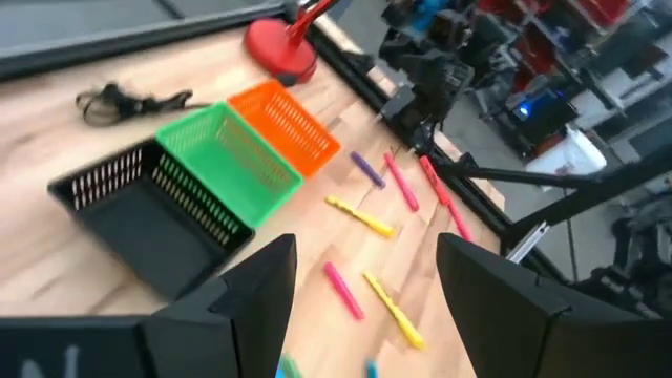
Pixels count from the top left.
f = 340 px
Is the yellow marker located at (414,336) sitting left or right of the fingertips? Format: JSON -> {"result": "right"}
How far is the yellow marker located at (414,336) beyond where the jaws currently end, along the gripper axis in centimetres? Format: JSON -> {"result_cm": 29.3}
Looking at the wrist feed, should the fingers be moved up or down to point at the yellow marker located at (414,336)? Format: JSON -> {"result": "down"}
